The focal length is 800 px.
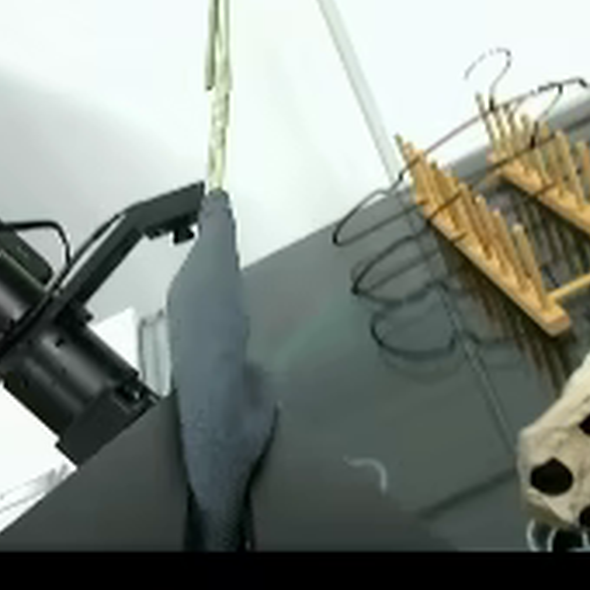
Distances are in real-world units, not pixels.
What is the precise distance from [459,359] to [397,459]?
14.1cm

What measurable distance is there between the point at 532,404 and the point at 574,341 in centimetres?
8.4

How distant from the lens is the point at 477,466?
2.128ft

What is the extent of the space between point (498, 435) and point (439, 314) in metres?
0.223

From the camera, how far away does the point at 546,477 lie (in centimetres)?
52.2

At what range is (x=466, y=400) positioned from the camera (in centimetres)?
72.8

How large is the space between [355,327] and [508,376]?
0.759 feet

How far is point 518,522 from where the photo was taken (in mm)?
581

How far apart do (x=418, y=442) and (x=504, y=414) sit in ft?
0.248

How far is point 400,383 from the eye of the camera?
793 mm

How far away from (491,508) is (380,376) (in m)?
0.234

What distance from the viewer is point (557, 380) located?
0.698 meters

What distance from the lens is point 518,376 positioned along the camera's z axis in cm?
72.7

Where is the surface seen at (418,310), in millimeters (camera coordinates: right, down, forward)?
(135, 17, 897)

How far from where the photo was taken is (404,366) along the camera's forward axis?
81.7 cm

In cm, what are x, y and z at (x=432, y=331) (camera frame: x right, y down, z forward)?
(14.2, 3.8, 84.9)

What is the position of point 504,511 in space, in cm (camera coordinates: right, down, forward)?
(15.1, 15.8, 59.6)

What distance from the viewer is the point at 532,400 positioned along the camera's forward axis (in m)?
0.690
